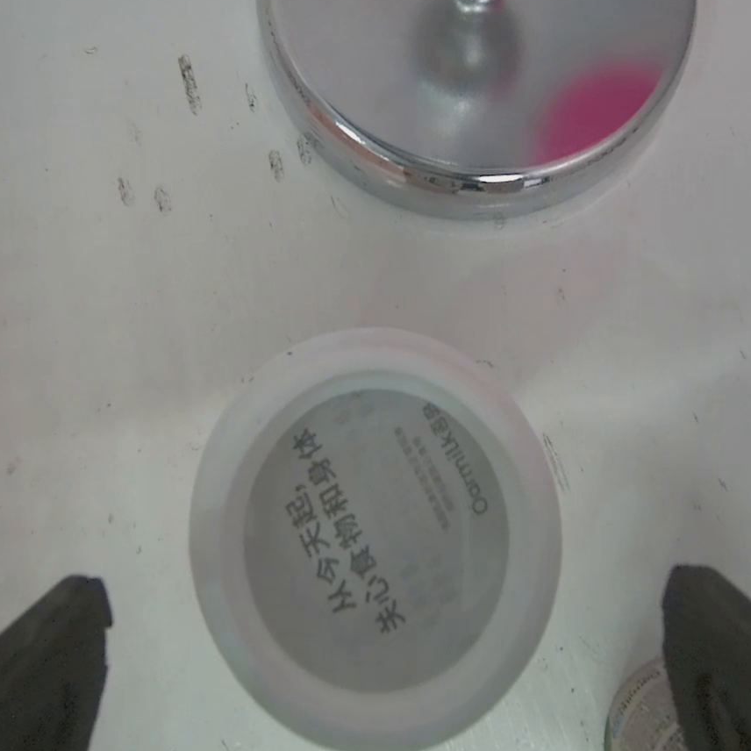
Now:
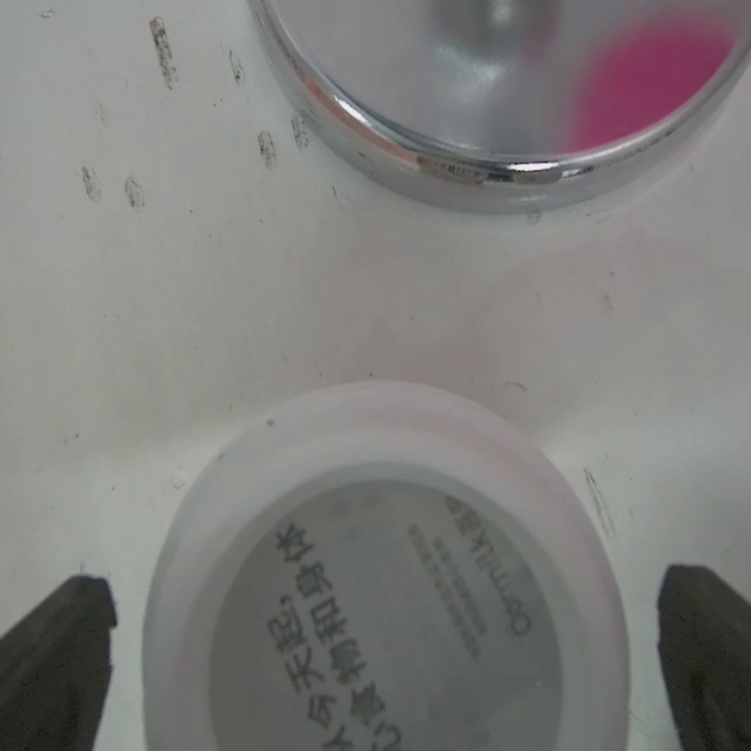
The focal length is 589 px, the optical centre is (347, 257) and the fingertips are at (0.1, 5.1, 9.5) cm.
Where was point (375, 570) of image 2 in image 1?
[369, 462]
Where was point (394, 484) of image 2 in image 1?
[385, 393]
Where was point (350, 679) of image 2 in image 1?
[349, 544]
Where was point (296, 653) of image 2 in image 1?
[308, 527]
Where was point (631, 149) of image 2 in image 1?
[578, 164]
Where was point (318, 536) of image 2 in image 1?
[326, 438]
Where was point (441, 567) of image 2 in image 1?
[419, 458]
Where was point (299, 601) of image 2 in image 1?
[310, 488]
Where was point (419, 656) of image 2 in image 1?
[402, 526]
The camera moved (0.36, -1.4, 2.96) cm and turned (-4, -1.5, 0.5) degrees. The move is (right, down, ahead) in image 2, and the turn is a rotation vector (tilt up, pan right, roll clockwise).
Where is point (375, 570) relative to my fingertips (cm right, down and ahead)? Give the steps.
In image 1: (369, 462)
Lens distortion: small
With the camera's turn undone = (369, 462) rotated by (4, 1.5, -0.5) degrees = (385, 417)
Disparity in y = 417 - 570 = -153 px
Pixels from centre = 417 - 257 = 160 px
Depth = (focal length * move down - pixels from centre * move ahead) / disparity = (589 * (-1.4) - 160 * 2.96) / (-153) = (-824.6 - 473.6) / (-153) = -1298.2 / (-153) = 8.5 cm
Right of the camera ≈ 0.4 cm
Down from the camera ≈ 4.2 cm
From the fingertips = (right, down, depth) - fingertips = (0.4, 4.2, 8.5) - (0.1, 5.1, 9.5) = (0.3, -0.9, -1.0) cm
Between the fingers? maybe
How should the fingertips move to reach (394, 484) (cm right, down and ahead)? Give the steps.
In image 1: (385, 393)
Lens distortion: small
With the camera's turn undone = (385, 393) rotated by (4, 1.5, -0.5) degrees = (401, 350)
Disparity in y = 350 - 484 = -134 px
Pixels from centre = 350 - 257 = 93 px
Depth = (focal length * move down - pixels from centre * move ahead) / disparity = (589 * (-1.4) - 93 * 2.96) / (-134) = (-824.6 - 275.28) / (-134) = -1099.88 / (-134) = 8.2 cm
Right of the camera ≈ 0.6 cm
Down from the camera ≈ 3.0 cm
From the fingertips = (right, down, depth) - fingertips = (0.6, 3.0, 8.2) - (0.1, 5.1, 9.5) = (0.5, -2.1, -1.3) cm
Between the fingers? no
